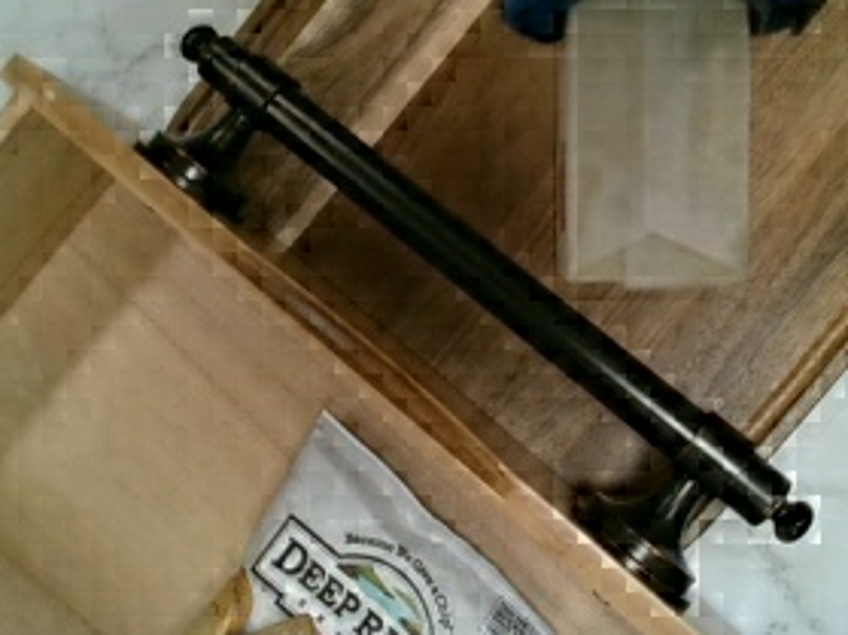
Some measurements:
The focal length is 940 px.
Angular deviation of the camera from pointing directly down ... 12 deg
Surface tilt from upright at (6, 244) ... 0 deg
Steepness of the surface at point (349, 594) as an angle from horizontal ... 0 deg
